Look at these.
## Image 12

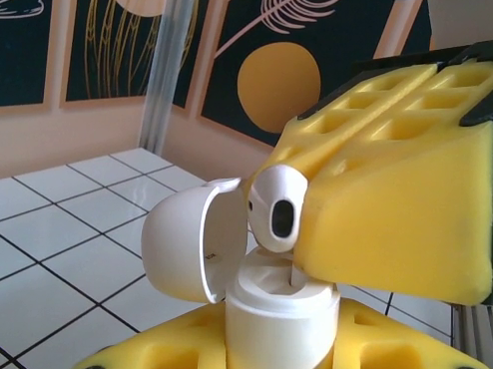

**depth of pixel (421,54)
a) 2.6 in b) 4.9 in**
b

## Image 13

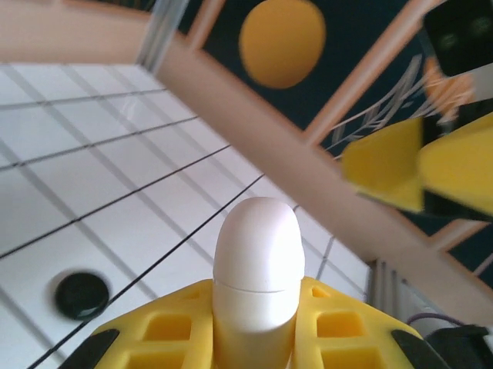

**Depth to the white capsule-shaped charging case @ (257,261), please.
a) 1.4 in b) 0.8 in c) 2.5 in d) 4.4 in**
c

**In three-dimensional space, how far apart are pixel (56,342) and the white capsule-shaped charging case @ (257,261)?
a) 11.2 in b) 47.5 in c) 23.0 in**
a

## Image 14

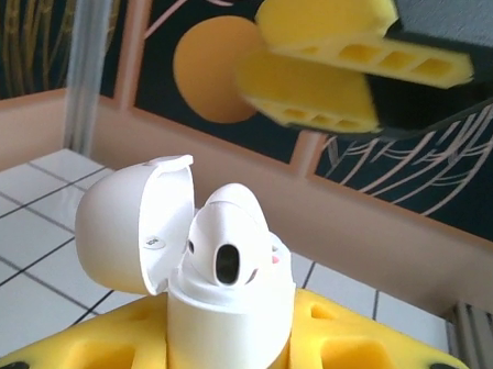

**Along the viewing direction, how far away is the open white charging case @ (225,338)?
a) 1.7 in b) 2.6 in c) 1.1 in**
b

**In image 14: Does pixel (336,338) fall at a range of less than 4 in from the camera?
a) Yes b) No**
a

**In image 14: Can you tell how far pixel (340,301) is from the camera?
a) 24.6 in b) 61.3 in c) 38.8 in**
a

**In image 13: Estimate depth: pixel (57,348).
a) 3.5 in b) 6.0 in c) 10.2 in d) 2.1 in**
c

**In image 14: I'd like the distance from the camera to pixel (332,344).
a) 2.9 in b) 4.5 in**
a

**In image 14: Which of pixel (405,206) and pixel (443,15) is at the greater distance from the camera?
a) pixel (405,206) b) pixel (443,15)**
a

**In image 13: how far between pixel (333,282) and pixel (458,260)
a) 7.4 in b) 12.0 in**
b

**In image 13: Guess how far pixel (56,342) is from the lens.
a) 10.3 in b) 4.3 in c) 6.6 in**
a

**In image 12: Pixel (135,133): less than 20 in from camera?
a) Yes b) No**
b

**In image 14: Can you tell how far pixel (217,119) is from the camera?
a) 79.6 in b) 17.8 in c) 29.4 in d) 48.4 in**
c

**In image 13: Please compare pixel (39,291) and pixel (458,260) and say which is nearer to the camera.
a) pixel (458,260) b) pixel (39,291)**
b

